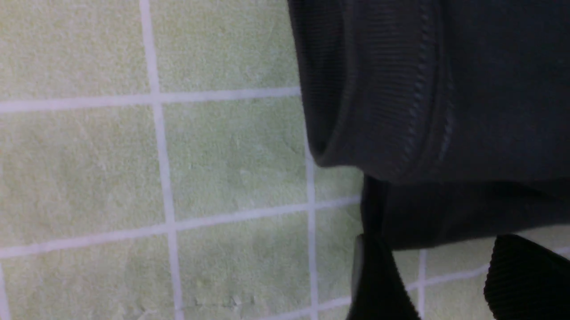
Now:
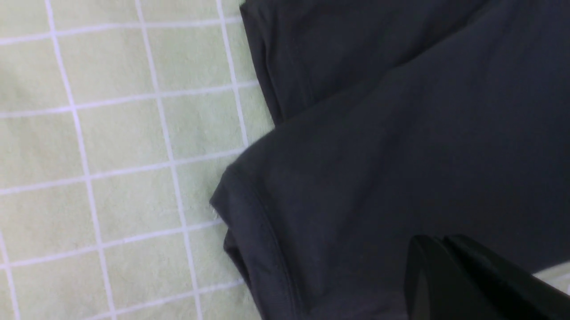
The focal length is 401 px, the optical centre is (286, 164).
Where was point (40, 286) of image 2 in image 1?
out of view
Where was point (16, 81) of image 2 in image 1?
out of view
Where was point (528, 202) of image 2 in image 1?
out of view
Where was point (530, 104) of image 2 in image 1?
out of view
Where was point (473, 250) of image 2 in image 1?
on the gripper
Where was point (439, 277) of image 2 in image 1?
on the gripper
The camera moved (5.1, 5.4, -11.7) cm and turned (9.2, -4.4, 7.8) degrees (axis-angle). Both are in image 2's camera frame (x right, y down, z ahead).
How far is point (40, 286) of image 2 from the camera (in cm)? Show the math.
Same point in image 1: out of view, so can't triangulate
Estimated depth ≈ 22.6 cm
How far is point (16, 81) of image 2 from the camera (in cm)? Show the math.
Same point in image 1: out of view, so can't triangulate
Estimated depth ≈ 22.1 cm
